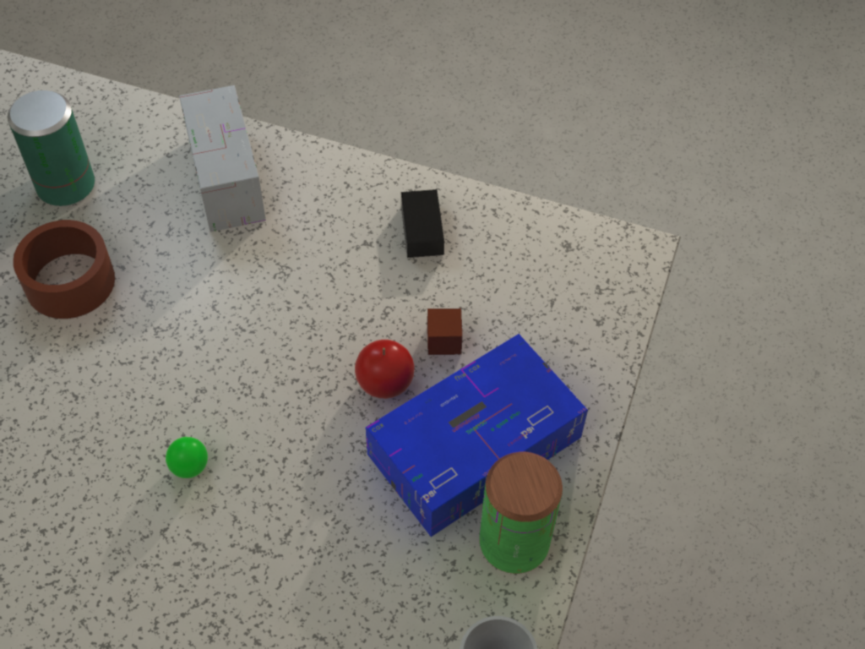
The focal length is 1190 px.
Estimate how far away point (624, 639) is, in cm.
183.7
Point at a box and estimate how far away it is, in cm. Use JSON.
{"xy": [472, 431], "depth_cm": 111.8}
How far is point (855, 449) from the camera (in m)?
2.03
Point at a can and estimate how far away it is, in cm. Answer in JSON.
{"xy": [519, 511], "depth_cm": 100.2}
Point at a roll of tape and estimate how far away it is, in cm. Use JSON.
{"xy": [53, 248], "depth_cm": 128.0}
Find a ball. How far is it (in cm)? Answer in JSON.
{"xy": [187, 457], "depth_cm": 112.0}
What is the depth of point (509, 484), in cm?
101.5
